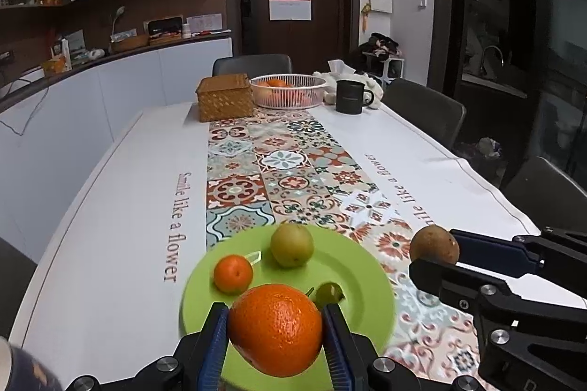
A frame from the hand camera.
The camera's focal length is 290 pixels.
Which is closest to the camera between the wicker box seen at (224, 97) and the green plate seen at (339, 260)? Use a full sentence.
The nearer to the camera, of the wicker box seen at (224, 97) and the green plate seen at (339, 260), is the green plate.
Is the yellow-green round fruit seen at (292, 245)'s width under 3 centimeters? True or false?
false
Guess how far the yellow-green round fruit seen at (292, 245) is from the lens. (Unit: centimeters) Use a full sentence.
The depth of the yellow-green round fruit seen at (292, 245) is 31.2 centimeters.
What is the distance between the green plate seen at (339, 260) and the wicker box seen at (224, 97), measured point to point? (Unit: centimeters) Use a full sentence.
Taking depth into account, the green plate seen at (339, 260) and the wicker box seen at (224, 97) are 61.5 centimeters apart.
